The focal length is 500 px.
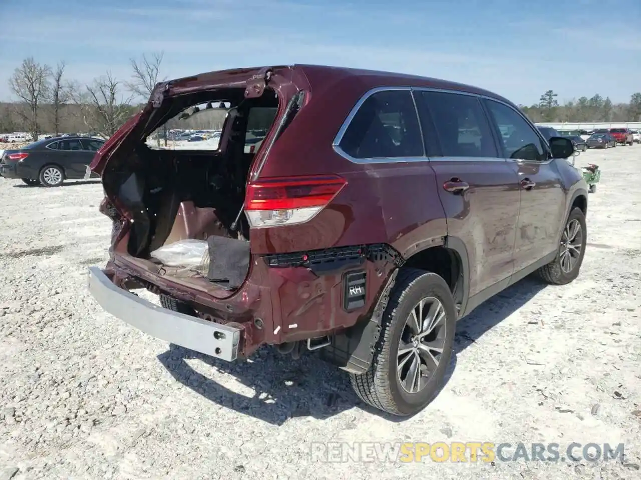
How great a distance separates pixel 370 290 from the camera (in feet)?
8.56

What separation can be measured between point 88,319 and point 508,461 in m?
3.61

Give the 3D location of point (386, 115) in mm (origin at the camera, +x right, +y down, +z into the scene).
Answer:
(380, -719, 2908)

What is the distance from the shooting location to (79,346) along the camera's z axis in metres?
3.98

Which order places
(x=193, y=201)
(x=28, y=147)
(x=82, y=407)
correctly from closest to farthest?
1. (x=82, y=407)
2. (x=193, y=201)
3. (x=28, y=147)

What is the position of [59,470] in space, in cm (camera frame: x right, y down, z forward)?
(-133, 118, 258)

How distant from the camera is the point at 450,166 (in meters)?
3.21

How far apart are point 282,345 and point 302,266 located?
21.0 inches

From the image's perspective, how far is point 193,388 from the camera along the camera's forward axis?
3.42 metres

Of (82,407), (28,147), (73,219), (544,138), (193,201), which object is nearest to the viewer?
(82,407)

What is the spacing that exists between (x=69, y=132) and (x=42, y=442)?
52.1m

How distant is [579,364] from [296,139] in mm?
2734

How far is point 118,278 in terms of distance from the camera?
335cm

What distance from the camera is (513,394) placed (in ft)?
10.8

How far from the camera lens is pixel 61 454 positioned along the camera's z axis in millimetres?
2705

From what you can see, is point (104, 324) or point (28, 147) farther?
point (28, 147)

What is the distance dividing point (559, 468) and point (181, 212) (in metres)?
3.07

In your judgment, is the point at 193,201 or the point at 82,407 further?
the point at 193,201

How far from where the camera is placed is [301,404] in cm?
322

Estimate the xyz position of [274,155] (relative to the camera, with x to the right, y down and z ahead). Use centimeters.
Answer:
(-22, -40, 237)

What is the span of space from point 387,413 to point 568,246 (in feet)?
10.9

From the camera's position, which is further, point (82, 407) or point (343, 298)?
point (82, 407)

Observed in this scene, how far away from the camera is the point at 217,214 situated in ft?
13.5
